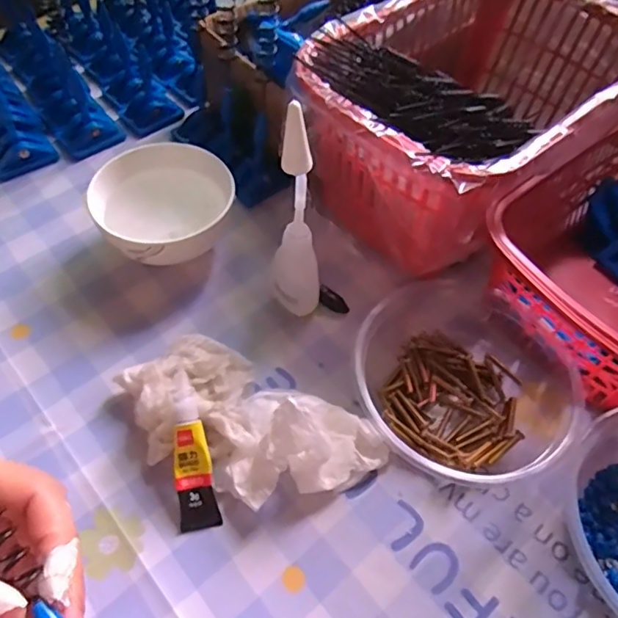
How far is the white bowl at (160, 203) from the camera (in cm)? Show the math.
Edges: (86, 200), (234, 200)
Actual span ≈ 9.8 cm
Span in pixels = 234 − 86 = 148 px
Focal length ≈ 550 px
Depth = focal length × actual span / span in pixels = 550 × 9.8 / 148 = 36.4 cm
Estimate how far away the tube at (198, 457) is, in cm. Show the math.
Edges: (179, 401), (203, 529)
Actual span ≈ 6.6 cm
Span in pixels = √((203 − 179)² + (529 − 401)²) = 130 px
Depth = focal length × actual span / span in pixels = 550 × 6.6 / 130 = 27.9 cm
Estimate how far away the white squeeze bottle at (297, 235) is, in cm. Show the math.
Edges: (288, 104), (300, 317)
Actual span ≈ 11.6 cm
Span in pixels = √((300 − 288)² + (317 − 104)²) = 213 px
Depth = focal length × actual span / span in pixels = 550 × 11.6 / 213 = 30.0 cm
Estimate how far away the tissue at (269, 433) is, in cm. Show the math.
Edges: (124, 370), (348, 488)
Actual span ≈ 13.2 cm
Span in pixels = √((348 − 124)² + (488 − 370)²) = 253 px
Depth = focal length × actual span / span in pixels = 550 × 13.2 / 253 = 28.7 cm
